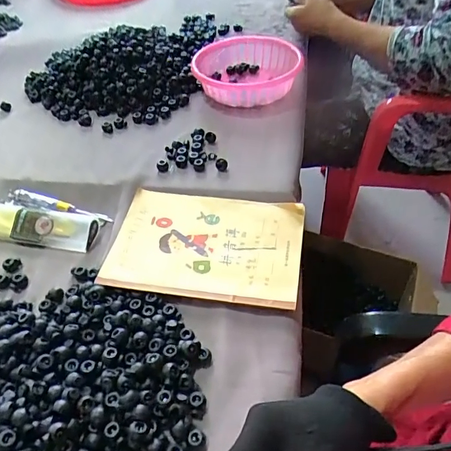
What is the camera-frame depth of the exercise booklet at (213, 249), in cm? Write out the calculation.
Edge pixels: (114, 240), (301, 262)
Physical size across the view ≈ 20.5 cm
Size in pixels = √((301 − 114)² + (262 − 240)²) = 188 px
Focal length ≈ 430 px
Depth = focal length × physical size / size in pixels = 430 × 20.5 / 188 = 46.9 cm
